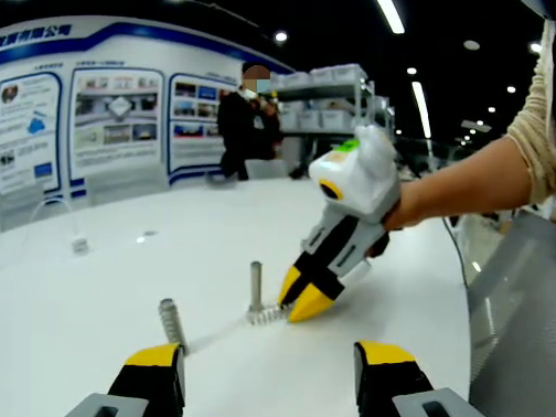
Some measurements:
pixel (x=317, y=191) depth: 113 cm
distance from camera to pixel (x=151, y=85): 181 cm
pixel (x=172, y=60) or pixel (x=333, y=174) in front: pixel (x=333, y=174)
depth of pixel (x=191, y=278): 30 cm
direct distance pixel (x=333, y=174)–pixel (x=376, y=103): 362 cm
